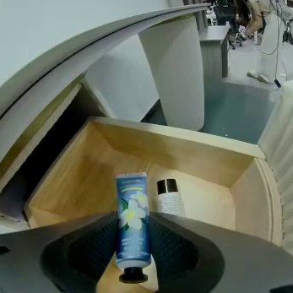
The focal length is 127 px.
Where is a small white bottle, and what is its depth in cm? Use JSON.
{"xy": [168, 198], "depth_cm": 17.6}
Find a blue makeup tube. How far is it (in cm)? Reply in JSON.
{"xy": [132, 218], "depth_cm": 10.0}
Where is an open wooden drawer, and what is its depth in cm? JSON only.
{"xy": [170, 142], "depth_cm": 16.7}
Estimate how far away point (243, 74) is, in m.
1.384
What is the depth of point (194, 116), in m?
0.756
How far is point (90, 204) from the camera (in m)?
0.254
